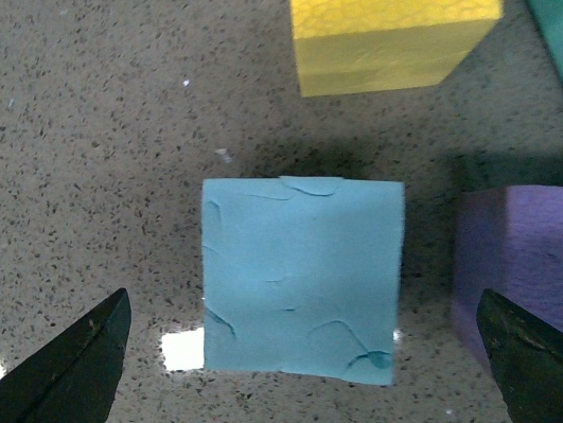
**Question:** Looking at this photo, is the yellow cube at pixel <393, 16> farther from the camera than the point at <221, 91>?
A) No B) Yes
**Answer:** A)

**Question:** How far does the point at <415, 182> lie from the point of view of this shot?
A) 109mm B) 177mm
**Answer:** B)

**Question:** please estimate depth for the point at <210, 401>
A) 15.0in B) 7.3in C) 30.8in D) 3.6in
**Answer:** B)

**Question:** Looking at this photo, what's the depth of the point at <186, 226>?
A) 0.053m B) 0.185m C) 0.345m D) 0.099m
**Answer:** B)

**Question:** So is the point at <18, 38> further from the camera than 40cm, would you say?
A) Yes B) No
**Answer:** B)

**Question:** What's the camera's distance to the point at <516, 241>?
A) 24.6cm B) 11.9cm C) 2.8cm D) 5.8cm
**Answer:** B)

